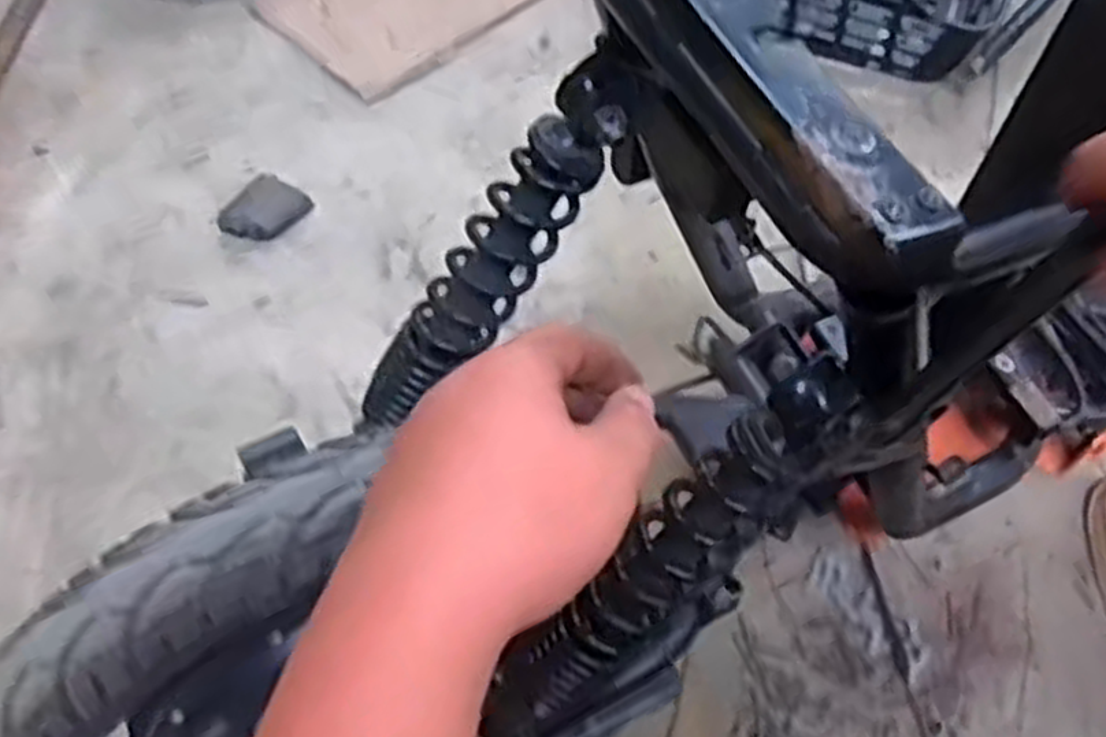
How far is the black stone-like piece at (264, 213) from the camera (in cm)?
100.9
